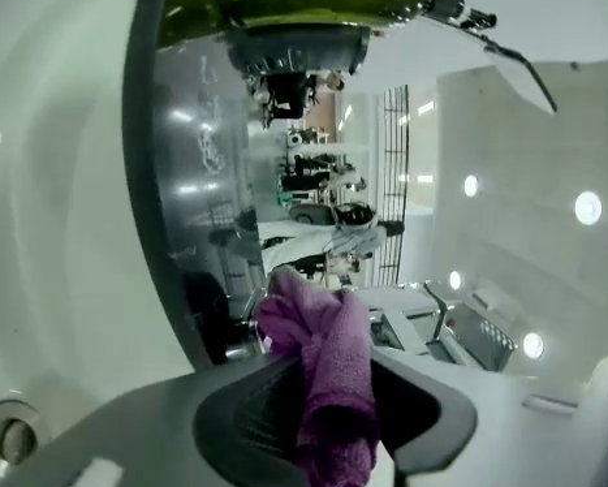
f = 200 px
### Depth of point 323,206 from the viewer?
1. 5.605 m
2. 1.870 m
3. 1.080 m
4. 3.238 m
2

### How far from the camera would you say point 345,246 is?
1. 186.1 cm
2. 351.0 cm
1

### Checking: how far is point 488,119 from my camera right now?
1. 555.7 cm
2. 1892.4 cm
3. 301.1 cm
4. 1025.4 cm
3

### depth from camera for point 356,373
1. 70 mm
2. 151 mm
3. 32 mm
1

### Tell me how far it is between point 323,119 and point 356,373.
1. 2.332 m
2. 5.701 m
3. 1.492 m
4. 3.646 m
2

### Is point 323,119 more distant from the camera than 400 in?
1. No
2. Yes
1

